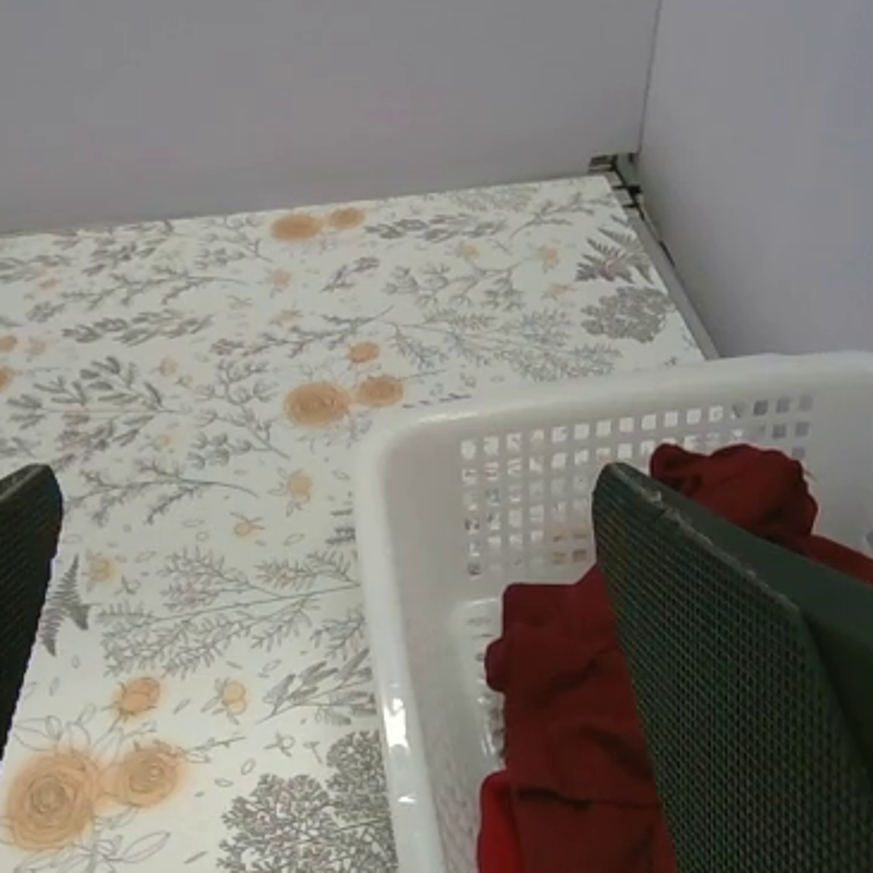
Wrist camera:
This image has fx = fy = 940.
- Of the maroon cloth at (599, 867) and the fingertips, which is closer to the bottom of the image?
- the maroon cloth at (599, 867)
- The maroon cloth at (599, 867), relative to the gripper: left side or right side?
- right
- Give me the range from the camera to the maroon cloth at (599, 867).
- 300mm
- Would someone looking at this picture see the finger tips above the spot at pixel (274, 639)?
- yes
